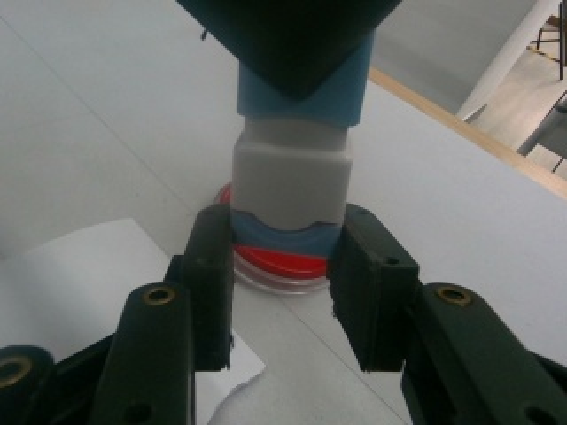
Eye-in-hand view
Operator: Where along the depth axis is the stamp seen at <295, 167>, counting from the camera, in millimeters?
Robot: 83
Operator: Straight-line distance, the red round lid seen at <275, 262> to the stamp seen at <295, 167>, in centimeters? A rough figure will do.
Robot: 11
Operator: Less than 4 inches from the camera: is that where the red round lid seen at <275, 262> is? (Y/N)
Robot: N
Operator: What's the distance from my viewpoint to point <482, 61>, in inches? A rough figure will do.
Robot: 59
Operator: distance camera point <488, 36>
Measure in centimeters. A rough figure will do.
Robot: 145
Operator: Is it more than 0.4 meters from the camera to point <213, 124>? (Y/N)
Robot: N
